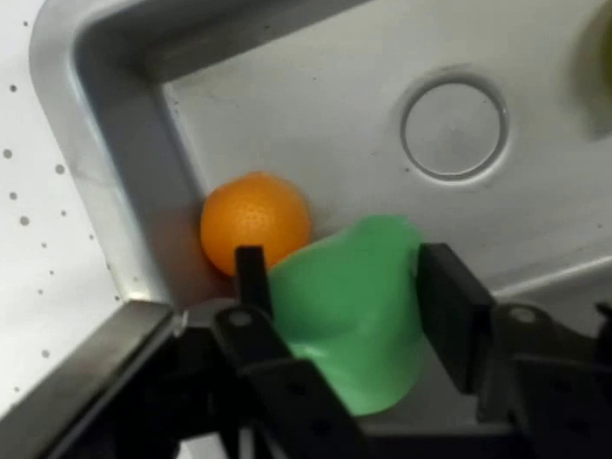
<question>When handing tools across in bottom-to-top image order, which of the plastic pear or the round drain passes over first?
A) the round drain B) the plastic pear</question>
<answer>B</answer>
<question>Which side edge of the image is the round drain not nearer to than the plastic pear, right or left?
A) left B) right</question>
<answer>A</answer>
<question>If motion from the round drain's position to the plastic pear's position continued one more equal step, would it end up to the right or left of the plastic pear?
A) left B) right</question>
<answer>A</answer>
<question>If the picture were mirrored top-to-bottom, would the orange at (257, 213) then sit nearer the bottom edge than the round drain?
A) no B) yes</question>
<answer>A</answer>
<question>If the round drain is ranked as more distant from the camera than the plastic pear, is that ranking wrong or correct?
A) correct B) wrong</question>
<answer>A</answer>
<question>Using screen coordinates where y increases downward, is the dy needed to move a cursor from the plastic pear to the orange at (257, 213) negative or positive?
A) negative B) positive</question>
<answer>A</answer>
